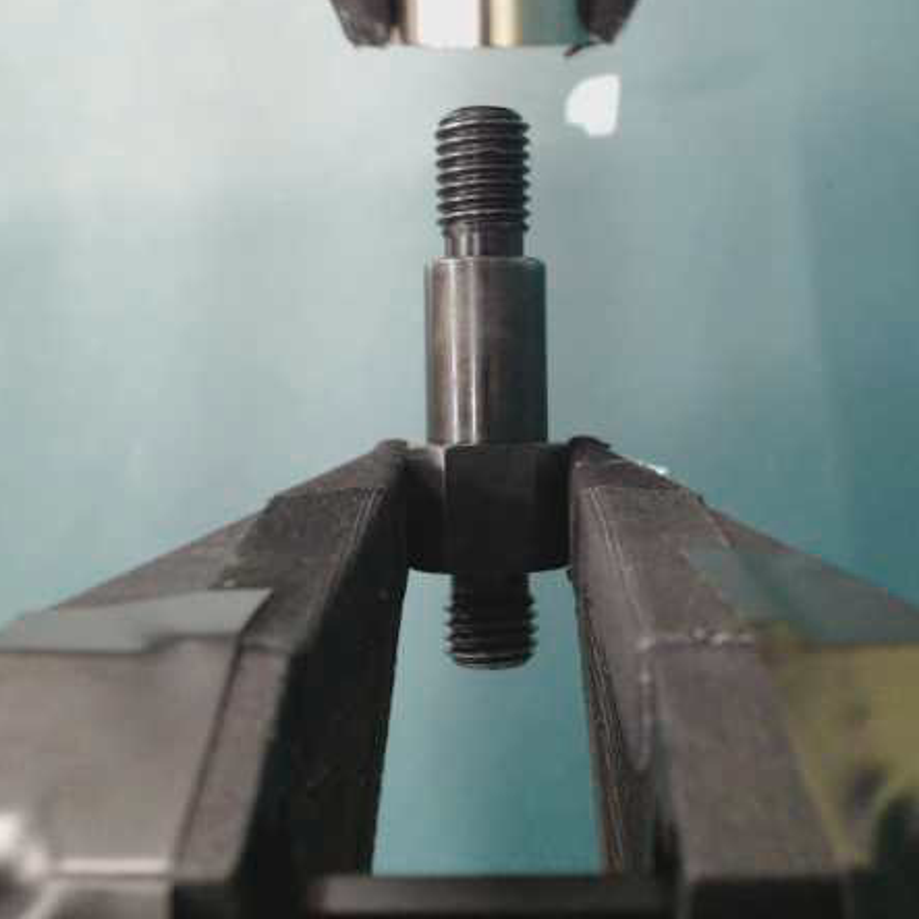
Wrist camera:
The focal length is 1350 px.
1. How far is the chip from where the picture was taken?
Around 29.3 centimeters.
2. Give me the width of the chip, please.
Around 1.2 centimeters, I'd say.
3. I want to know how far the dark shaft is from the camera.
Depth: 15.7 centimeters.
